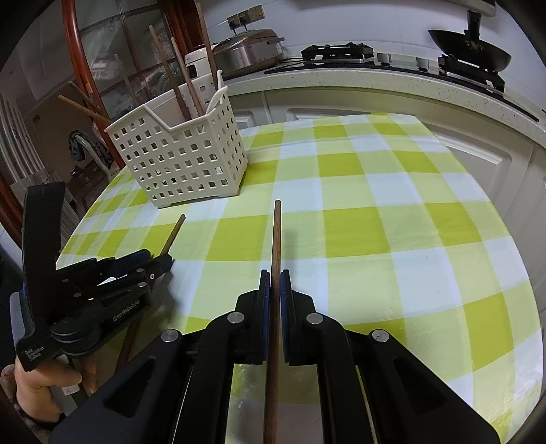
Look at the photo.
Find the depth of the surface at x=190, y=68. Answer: 828 mm.
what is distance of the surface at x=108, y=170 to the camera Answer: 1673 mm.
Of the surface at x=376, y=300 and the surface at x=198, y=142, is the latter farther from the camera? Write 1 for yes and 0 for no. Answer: 1
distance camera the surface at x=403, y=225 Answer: 172 mm.
